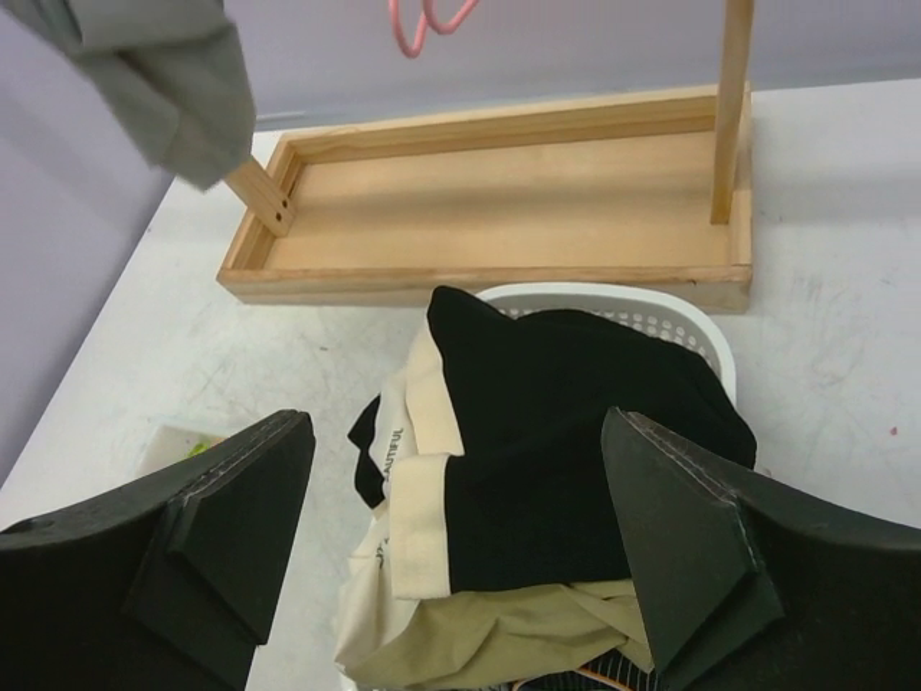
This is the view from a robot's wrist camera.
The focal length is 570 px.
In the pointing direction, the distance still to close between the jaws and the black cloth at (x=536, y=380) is 14 cm.
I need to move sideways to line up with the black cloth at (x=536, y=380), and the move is 6 cm right.
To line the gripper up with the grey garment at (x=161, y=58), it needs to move 18 cm left.
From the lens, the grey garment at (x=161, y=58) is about 35 cm away.
